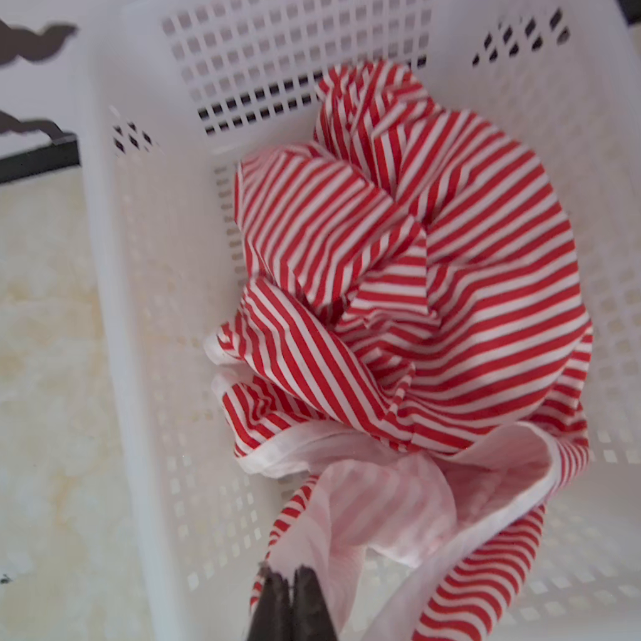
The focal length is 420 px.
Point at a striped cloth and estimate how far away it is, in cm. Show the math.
Pixel: (401, 351)
Edge pixels: (235, 438), (587, 364)
Size in pixels = √((587 − 235)² + (438 − 364)²) = 360 px
True size ≈ 19.1 cm
Depth = focal length × true size / size in pixels = 420 × 19.1 / 360 = 22.3 cm
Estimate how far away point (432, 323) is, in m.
0.233
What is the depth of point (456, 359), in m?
0.224
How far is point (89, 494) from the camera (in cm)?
30.7
